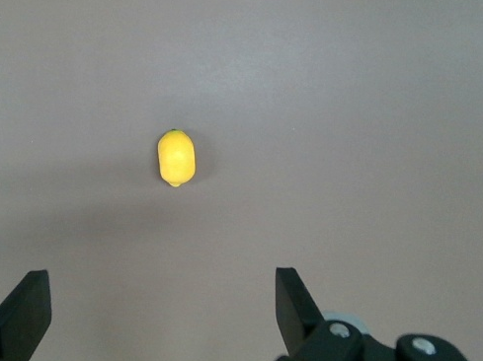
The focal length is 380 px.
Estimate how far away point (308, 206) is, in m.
0.655
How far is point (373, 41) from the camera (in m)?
0.631
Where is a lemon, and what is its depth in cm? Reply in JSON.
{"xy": [176, 147], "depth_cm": 59.0}
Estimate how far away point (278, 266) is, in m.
0.664
